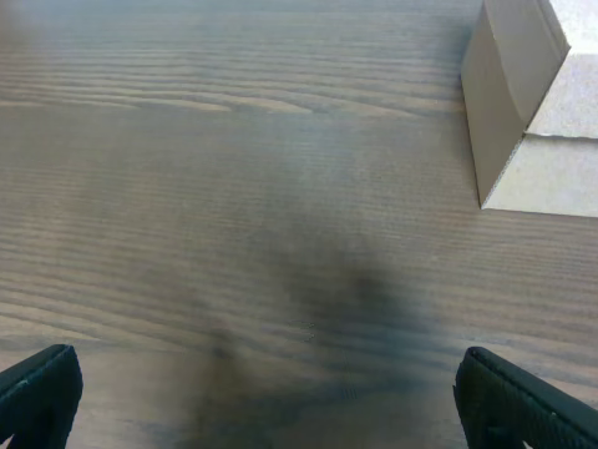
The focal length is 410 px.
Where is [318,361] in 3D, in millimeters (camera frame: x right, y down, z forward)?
(9, 65, 195)

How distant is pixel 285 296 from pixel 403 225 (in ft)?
0.263

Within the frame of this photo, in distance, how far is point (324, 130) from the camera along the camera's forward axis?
0.285 m

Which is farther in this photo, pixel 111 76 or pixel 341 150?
pixel 111 76

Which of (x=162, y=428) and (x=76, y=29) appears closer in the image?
(x=162, y=428)

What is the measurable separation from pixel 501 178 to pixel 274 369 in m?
0.152

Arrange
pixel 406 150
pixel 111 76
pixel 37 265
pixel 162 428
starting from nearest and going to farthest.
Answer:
pixel 162 428
pixel 37 265
pixel 406 150
pixel 111 76

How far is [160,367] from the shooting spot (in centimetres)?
19.2

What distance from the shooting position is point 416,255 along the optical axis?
227mm

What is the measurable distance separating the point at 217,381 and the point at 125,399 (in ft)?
0.145

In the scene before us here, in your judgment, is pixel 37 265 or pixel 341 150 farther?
pixel 341 150

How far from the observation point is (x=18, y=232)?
0.783 feet

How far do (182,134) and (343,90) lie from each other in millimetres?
125

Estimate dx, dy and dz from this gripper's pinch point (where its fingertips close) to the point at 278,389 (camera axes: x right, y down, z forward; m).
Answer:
(-0.001, 0.043, 0.092)

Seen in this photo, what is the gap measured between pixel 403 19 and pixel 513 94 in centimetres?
19.7

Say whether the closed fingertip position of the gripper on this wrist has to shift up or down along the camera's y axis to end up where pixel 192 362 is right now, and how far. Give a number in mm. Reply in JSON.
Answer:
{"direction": "down", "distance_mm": 34}

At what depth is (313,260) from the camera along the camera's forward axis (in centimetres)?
22.6

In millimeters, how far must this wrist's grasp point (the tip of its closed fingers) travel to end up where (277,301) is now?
118

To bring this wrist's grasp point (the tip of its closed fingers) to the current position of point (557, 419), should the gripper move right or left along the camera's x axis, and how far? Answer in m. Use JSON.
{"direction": "right", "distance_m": 0.051}

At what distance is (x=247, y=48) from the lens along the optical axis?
0.347 m

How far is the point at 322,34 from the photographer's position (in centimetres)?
35.5

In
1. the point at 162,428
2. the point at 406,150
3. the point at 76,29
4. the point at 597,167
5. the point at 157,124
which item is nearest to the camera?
the point at 162,428

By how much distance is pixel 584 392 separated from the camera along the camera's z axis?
7.35 inches

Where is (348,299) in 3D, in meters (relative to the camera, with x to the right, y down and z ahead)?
(0.025, 0.039, 0.212)

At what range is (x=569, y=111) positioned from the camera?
0.586 feet

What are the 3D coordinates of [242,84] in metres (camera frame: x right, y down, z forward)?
(-0.045, -0.111, 0.317)

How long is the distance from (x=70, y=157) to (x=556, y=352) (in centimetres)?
31.2
